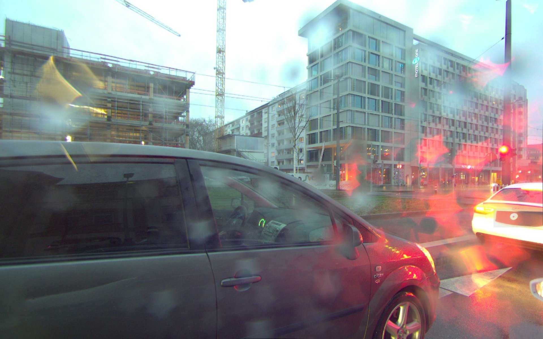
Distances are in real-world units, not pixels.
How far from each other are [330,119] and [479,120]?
48.7 metres

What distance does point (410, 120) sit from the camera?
211ft

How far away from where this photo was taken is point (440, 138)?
222 feet

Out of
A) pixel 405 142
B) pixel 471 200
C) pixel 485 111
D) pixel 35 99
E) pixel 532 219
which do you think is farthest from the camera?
pixel 485 111

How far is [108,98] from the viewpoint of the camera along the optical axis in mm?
38937

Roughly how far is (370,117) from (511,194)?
57026 millimetres

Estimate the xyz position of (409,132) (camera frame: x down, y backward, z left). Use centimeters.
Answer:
(-868, -6429, -3143)

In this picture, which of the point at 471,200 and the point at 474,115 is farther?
the point at 474,115

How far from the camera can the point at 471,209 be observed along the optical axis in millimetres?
5715

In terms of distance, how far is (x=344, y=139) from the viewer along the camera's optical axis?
2190 inches

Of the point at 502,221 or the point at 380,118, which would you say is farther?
the point at 380,118

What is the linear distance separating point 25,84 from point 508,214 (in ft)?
155

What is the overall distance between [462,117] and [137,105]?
251 ft

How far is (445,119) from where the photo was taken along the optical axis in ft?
228

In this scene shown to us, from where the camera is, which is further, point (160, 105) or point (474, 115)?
point (474, 115)

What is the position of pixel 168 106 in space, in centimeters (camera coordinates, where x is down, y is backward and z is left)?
(-1001, -4471, 1695)

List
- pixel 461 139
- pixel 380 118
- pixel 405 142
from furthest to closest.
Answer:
1. pixel 461 139
2. pixel 405 142
3. pixel 380 118

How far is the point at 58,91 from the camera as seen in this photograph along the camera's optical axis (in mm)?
36216

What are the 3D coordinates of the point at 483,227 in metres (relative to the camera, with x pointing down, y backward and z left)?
(1.06, -5.46, -4.12)

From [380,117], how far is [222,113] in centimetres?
3554

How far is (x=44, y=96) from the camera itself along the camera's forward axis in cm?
3551

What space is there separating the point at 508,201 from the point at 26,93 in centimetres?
4695

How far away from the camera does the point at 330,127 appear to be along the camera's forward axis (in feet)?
195
